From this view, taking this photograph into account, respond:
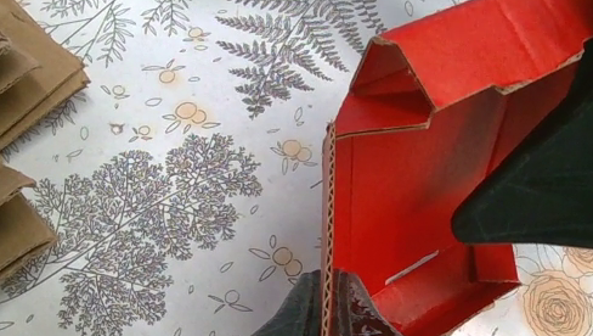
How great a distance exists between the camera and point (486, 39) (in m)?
0.139

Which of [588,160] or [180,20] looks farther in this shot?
[180,20]

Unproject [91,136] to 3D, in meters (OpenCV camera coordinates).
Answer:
(-0.104, -0.015, 0.278)

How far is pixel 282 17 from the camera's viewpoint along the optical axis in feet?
1.065

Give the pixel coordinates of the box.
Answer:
[431,154]

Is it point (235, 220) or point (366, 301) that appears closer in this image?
point (366, 301)

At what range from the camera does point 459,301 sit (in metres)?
0.248

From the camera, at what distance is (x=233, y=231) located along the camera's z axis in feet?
0.858

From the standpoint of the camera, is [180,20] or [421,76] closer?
[421,76]

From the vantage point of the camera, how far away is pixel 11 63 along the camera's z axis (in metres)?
0.235

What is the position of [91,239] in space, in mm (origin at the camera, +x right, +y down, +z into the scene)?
(-97, 34, 254)

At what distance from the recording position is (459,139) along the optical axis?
202 mm

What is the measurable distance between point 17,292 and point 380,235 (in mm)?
165

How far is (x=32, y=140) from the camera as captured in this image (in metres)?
0.275

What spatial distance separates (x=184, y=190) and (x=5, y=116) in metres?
0.086

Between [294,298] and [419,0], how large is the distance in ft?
0.908

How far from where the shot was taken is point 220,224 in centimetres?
26.3

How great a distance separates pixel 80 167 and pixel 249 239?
3.60 inches
